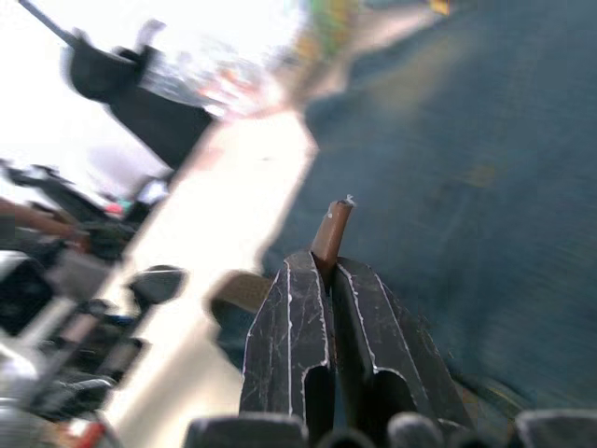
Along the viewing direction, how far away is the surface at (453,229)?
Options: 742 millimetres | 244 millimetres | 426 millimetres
244 millimetres
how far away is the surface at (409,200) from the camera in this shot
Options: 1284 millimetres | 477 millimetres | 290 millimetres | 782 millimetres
290 millimetres
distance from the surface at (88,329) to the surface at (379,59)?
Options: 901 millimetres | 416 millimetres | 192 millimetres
416 millimetres
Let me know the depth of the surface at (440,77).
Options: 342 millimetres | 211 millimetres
342 millimetres
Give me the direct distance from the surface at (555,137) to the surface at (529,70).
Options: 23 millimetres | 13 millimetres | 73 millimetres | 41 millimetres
73 millimetres
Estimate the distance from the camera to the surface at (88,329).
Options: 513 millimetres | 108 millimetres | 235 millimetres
235 millimetres
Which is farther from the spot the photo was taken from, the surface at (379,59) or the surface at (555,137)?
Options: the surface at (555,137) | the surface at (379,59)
the surface at (379,59)
